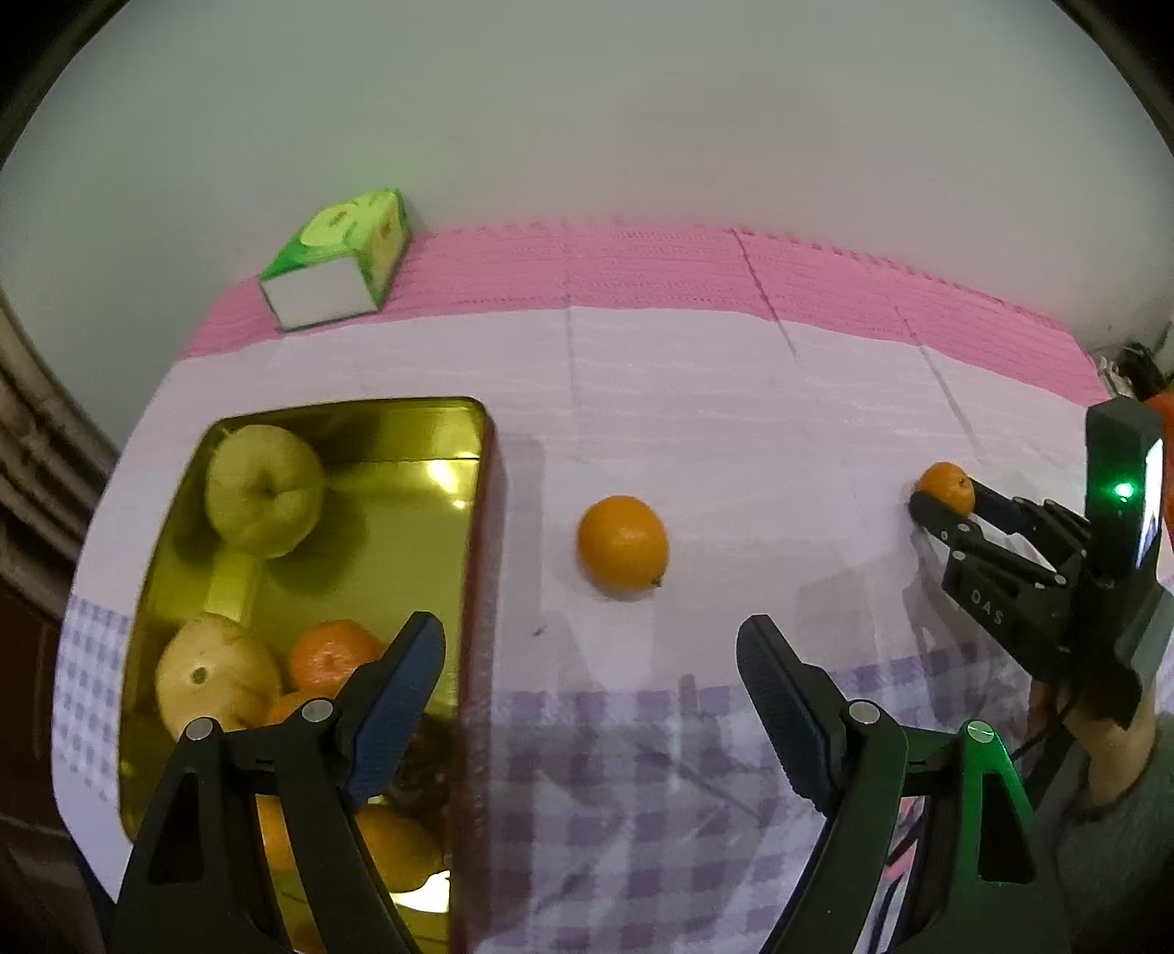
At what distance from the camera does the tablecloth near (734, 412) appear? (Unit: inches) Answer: ~9.7 inches.
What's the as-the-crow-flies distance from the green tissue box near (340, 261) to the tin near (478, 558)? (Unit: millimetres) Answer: ~262 millimetres.
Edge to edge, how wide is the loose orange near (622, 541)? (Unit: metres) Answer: ~0.038 metres.
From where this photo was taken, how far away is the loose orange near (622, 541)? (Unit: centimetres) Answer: ~17.2 centimetres.
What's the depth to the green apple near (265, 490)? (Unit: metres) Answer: ~0.166 metres.
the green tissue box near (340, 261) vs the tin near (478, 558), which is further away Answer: The green tissue box.
